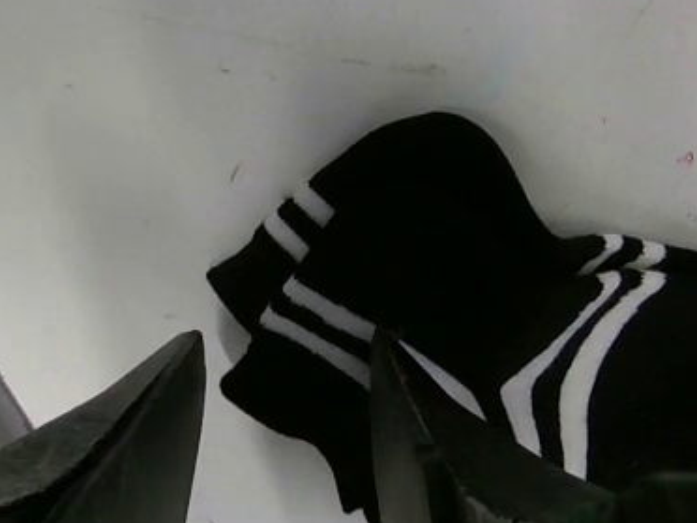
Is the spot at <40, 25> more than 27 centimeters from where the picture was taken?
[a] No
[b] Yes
a
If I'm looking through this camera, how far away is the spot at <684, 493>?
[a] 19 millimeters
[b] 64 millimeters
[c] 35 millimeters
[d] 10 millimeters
c
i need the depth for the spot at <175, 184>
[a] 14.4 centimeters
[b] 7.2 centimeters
a
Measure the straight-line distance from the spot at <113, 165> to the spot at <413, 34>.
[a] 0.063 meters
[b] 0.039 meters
a
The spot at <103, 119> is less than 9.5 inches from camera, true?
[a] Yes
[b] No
a
